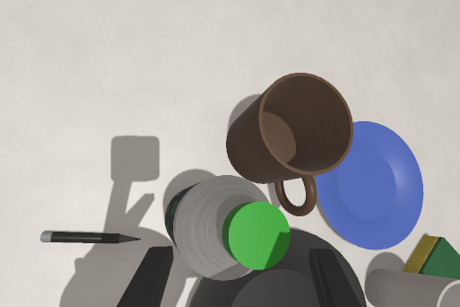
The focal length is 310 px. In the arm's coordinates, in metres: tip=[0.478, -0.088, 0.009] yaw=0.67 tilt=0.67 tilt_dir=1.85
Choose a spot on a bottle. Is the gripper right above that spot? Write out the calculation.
Bottle: at (241, 232)
Where the gripper would land, going straight down: (216, 239)
Error right in the image ≈ 0.006 m
Error up in the image ≈ 0.006 m
Image right, in the arm's axes = (cos(yaw), sin(yaw)) = (cos(0.67), sin(0.67)) = (0.784, 0.621)
Image up, in the arm's axes = (-sin(yaw), cos(yaw)) = (-0.621, 0.784)
Move = error right · image right + error up · image up = 0.006 · (0.784, 0.621) + 0.006 · (-0.621, 0.784) = (0.001, 0.008) m
Target = tip + move = (0.478, -0.088) + (0.001, 0.008) = (0.479, -0.080) m
Distance to move = √(0.001² + 0.008²) = 0.008 m
Lined up (within 0.02 m)? 0.008 < 0.02, so yes
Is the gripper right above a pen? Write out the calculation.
Pen: at (85, 237)
Where the gripper would land, going straight down: (216, 239)
Error right in the image ≈ -0.089 m
Error up in the image ≈ -0.014 m
Image right, in the arm's axes = (cos(yaw), sin(yaw)) = (cos(0.67), sin(0.67)) = (0.784, 0.621)
Image up, in the arm's axes = (-sin(yaw), cos(yaw)) = (-0.621, 0.784)
Move = error right · image right + error up · image up = -0.089 · (0.784, 0.621) + (-0.014) · (-0.621, 0.784) = (-0.061, -0.066) m
Target = tip + move = (0.478, -0.088) + (-0.061, -0.066) = (0.417, -0.154) m
Distance to move = √((-0.061)² + (-0.066)²) = 0.090 m
Lined up (within 0.02 m)? 0.090 ≥ 0.02, so no
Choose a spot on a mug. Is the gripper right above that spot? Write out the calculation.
Mug: at (294, 134)
Where the gripper would land, going straight down: (216, 239)
Error right in the image ≈ 0.130 m
Error up in the image ≈ 0.105 m
Image right, in the arm's axes = (cos(yaw), sin(yaw)) = (cos(0.67), sin(0.67)) = (0.784, 0.621)
Image up, in the arm's axes = (-sin(yaw), cos(yaw)) = (-0.621, 0.784)
Move = error right · image right + error up · image up = 0.130 · (0.784, 0.621) + 0.105 · (-0.621, 0.784) = (0.037, 0.163) m
Target = tip + move = (0.478, -0.088) + (0.037, 0.163) = (0.515, 0.075) m
Distance to move = √(0.037² + 0.163²) = 0.167 m
Lined up (within 0.02 m)? 0.167 ≥ 0.02, so no
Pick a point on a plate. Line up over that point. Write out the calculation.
Plate: at (373, 189)
Where the gripper would land, going straight down: (216, 239)
Error right in the image ≈ 0.245 m
Error up in the image ≈ 0.041 m
Image right, in the arm's axes = (cos(yaw), sin(yaw)) = (cos(0.67), sin(0.67)) = (0.784, 0.621)
Image up, in the arm's axes = (-sin(yaw), cos(yaw)) = (-0.621, 0.784)
Move = error right · image right + error up · image up = 0.245 · (0.784, 0.621) + 0.041 · (-0.621, 0.784) = (0.167, 0.184) m
Target = tip + move = (0.478, -0.088) + (0.167, 0.184) = (0.645, 0.096) m
Distance to move = √(0.167² + 0.184²) = 0.248 m
Lined up to begin with (within 0.02 m)? 0.248 ≥ 0.02, so no
